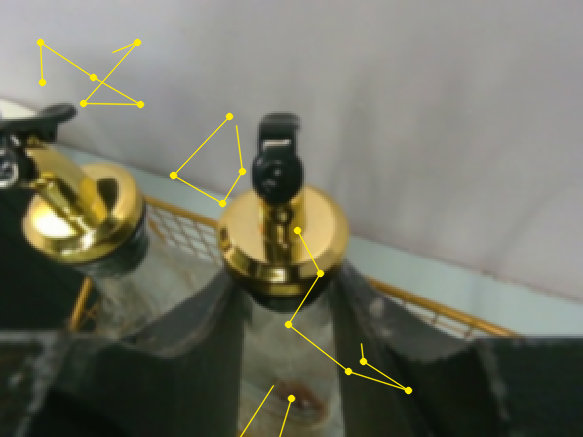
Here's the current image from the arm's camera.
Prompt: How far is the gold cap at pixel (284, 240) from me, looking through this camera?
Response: 10.0 centimeters

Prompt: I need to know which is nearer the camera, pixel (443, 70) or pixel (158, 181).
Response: Pixel (443, 70)

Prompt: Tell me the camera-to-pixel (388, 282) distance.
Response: 41.8 centimeters

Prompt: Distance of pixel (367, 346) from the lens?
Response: 7.8 centimeters

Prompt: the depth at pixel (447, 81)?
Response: 27.1 centimeters

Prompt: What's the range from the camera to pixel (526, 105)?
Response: 26.1 centimeters

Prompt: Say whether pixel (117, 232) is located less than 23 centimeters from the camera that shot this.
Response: Yep

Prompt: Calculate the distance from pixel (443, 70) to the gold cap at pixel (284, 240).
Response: 22.3 centimeters

